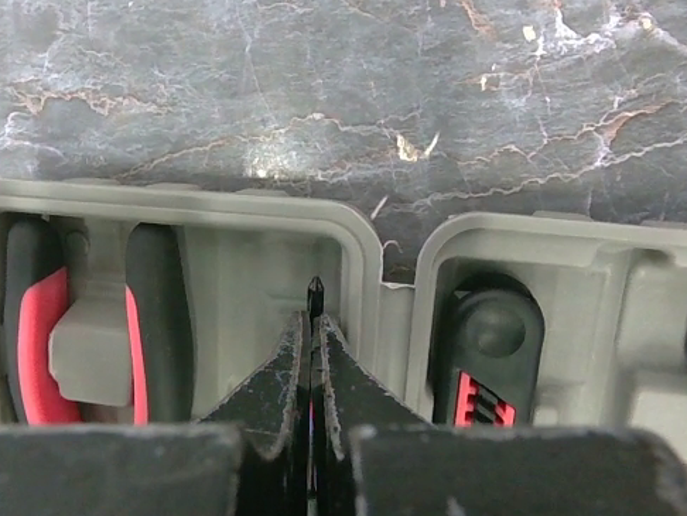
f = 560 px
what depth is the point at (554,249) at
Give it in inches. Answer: The point at (554,249) sits about 5.3 in away.
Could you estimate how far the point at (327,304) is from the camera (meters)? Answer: Around 0.164 m.
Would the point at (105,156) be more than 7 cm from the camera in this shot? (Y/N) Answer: Y.
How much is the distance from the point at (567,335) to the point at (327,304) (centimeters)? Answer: Somewhere around 6.7 cm.
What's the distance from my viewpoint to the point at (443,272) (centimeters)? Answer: I'd estimate 15.0 cm.
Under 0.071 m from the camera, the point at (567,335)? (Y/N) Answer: N.
